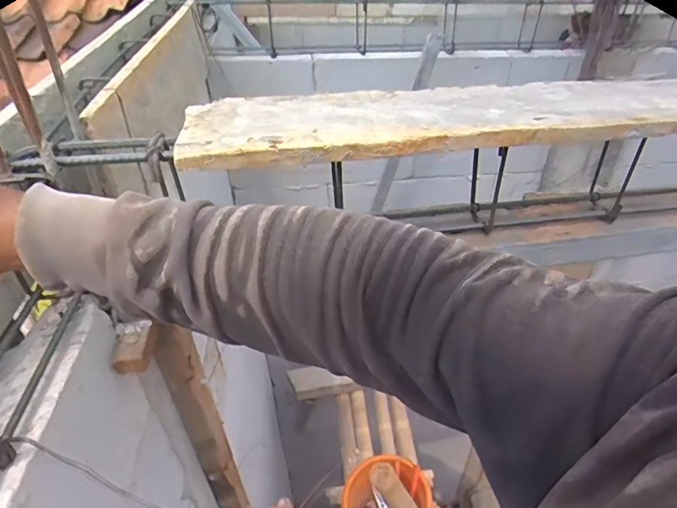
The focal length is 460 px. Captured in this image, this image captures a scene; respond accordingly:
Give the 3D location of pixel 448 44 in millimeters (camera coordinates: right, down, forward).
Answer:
(316, -602, 1292)

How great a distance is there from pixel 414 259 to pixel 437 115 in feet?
0.811

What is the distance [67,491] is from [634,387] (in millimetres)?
465

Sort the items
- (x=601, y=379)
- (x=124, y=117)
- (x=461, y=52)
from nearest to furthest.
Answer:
(x=601, y=379)
(x=124, y=117)
(x=461, y=52)

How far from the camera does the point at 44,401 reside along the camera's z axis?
17.62 inches

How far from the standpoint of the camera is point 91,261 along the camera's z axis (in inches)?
12.23

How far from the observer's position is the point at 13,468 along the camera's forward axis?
1.299 ft

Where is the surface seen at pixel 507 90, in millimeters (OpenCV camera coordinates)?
(222, -214, 585)

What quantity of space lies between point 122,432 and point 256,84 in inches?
40.25

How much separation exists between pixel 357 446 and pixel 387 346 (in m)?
1.457

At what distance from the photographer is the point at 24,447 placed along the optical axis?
40.8cm

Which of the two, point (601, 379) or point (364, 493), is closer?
point (601, 379)

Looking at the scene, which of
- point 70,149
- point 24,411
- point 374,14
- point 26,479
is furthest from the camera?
point 374,14

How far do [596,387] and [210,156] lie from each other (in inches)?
14.39

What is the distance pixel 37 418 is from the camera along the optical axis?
0.433 metres

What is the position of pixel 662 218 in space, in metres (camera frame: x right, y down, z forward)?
(0.492, -0.054, 0.655)

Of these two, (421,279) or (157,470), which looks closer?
(421,279)

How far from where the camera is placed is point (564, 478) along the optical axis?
10.20 inches

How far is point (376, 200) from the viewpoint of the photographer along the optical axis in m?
1.512

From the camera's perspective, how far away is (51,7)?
2.272m

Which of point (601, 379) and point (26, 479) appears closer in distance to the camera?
point (601, 379)

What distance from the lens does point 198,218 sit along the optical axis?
32.5cm

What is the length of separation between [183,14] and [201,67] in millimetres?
150
